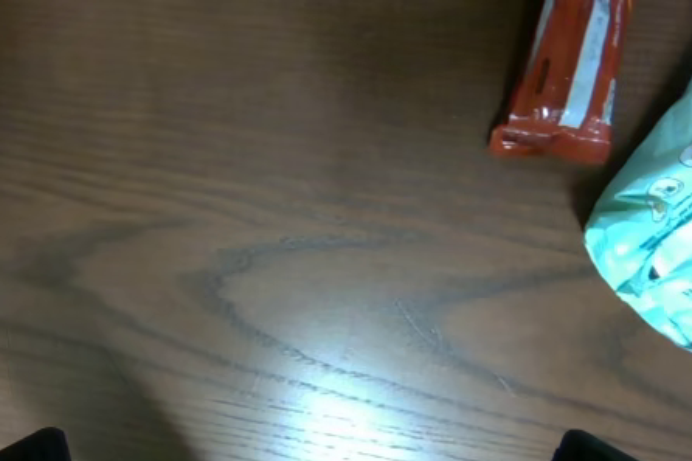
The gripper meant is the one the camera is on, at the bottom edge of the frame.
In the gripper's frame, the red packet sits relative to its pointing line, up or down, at 4 centimeters up.
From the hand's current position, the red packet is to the right.
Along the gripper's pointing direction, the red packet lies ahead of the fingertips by 16 centimeters.
